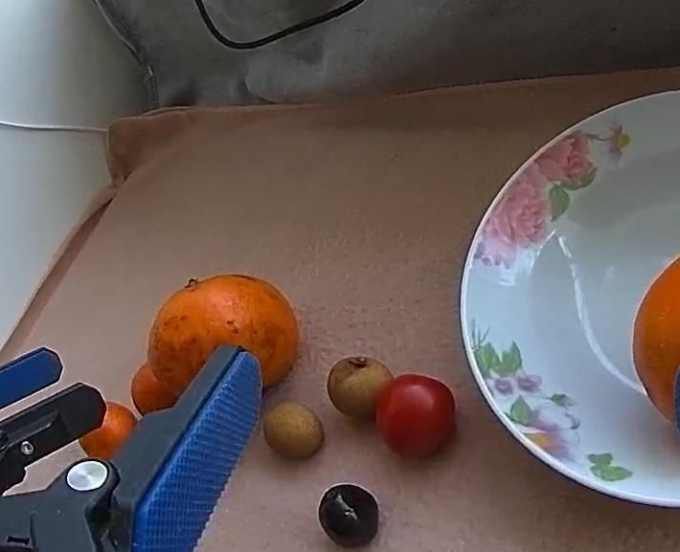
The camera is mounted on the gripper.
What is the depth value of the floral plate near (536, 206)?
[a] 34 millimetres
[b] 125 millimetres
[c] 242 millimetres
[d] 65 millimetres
c
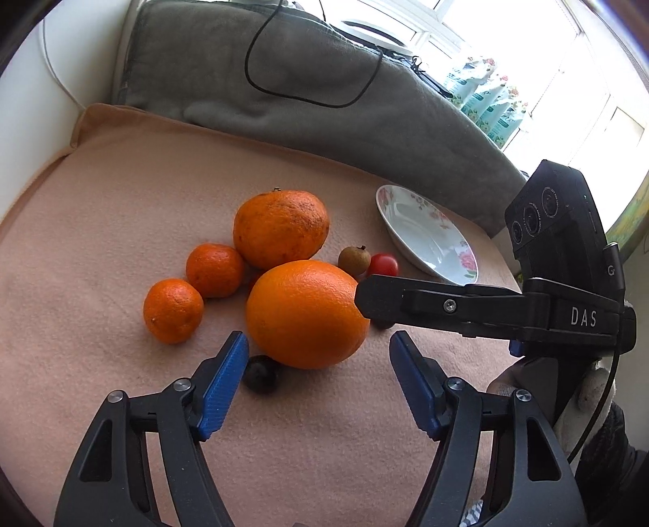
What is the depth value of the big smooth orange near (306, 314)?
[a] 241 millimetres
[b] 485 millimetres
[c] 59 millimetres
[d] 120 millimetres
d
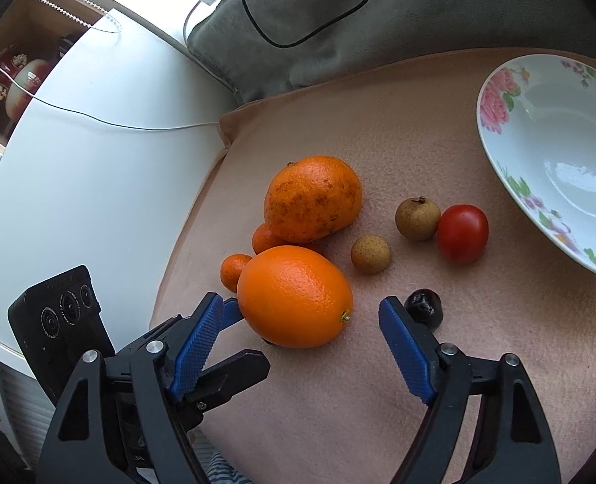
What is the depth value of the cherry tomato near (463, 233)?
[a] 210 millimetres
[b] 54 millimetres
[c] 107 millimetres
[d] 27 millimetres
c
